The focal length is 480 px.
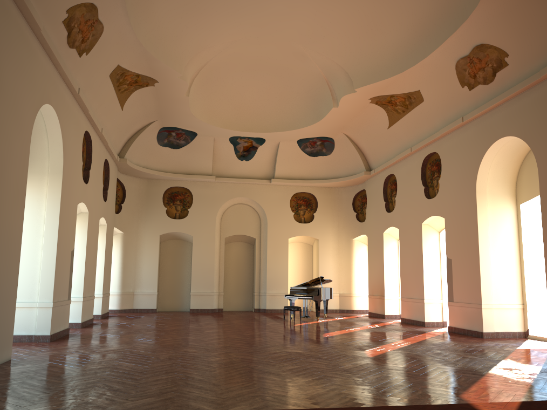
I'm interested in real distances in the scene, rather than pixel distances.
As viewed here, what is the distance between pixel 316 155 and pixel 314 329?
8699mm

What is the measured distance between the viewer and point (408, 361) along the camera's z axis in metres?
7.82

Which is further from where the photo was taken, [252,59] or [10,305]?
[252,59]

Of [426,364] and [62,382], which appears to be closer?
[62,382]

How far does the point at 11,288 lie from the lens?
7417mm

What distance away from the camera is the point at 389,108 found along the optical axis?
14.9 metres

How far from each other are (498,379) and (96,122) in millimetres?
10977

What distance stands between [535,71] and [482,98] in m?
1.75

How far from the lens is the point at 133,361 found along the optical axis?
749cm

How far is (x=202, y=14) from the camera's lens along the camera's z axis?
12.3 m

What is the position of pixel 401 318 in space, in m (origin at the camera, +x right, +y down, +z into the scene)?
(4.15, 3.69, 15.54)

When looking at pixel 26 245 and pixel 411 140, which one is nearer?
pixel 26 245

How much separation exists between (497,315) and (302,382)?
729 cm

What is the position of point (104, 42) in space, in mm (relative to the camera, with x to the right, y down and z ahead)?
(-3734, -3590, 10624)

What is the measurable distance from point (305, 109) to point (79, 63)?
8.65 meters

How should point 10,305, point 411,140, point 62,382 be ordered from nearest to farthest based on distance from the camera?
point 62,382 < point 10,305 < point 411,140

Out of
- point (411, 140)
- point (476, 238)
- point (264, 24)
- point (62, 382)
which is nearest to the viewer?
point (62, 382)

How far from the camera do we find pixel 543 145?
9564mm

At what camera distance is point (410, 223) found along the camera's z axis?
15174 mm

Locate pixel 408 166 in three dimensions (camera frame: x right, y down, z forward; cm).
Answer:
(436, -123, 1552)

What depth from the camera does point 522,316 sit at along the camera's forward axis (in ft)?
37.8

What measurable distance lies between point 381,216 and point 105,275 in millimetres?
9848

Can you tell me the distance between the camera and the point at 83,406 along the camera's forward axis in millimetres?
4789
